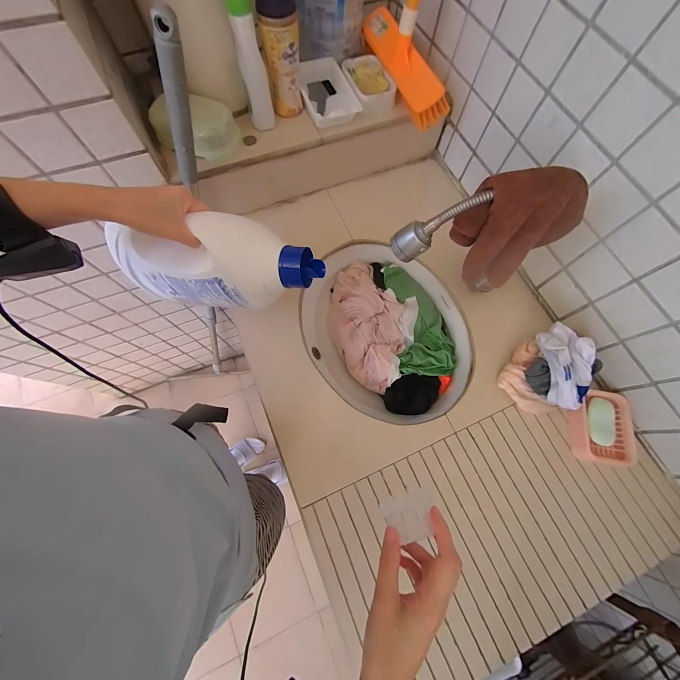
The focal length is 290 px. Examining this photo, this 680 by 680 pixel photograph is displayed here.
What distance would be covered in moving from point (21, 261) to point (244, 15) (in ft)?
1.531

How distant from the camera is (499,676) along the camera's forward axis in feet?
2.253

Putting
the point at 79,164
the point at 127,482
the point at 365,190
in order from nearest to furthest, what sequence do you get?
the point at 127,482
the point at 79,164
the point at 365,190

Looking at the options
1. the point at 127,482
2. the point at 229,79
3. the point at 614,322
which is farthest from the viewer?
the point at 229,79

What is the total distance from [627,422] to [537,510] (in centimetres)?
22.8

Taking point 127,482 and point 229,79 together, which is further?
point 229,79

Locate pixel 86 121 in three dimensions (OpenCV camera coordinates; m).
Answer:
(-0.357, -0.308, 0.404)

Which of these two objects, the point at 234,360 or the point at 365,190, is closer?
the point at 365,190

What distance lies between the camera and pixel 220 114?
51.4cm

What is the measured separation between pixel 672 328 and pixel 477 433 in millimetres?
317

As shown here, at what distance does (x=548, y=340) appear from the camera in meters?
0.485

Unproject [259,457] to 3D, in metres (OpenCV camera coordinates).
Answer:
(-0.362, 0.526, 1.286)

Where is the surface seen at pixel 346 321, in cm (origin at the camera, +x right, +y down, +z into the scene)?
(1.4, -4.1, 63.9)

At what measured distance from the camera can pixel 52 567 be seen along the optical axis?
16.1 centimetres

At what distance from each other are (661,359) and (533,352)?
0.165 m

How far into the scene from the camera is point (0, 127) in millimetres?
379

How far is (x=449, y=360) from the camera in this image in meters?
0.606

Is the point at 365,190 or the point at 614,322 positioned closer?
the point at 614,322

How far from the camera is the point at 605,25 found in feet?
1.191

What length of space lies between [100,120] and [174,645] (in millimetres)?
607

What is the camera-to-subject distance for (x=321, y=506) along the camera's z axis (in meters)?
0.472

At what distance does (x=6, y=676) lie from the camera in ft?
0.439

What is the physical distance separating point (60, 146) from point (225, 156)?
238 millimetres
